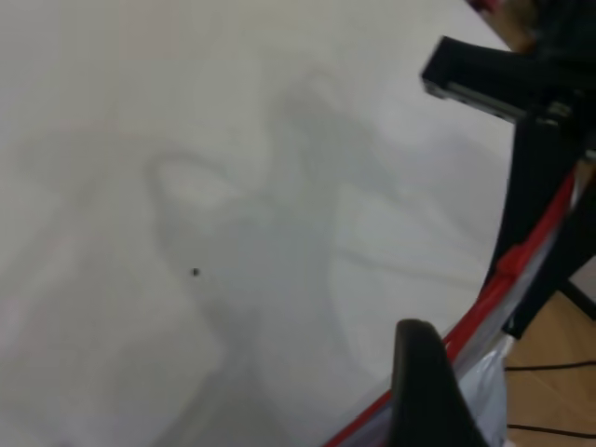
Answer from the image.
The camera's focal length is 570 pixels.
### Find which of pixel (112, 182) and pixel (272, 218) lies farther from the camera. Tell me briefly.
pixel (272, 218)

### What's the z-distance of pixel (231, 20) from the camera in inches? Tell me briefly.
16.5 inches or so.

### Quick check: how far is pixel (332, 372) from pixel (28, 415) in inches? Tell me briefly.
My estimate is 6.7 inches.

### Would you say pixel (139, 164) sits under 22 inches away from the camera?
Yes

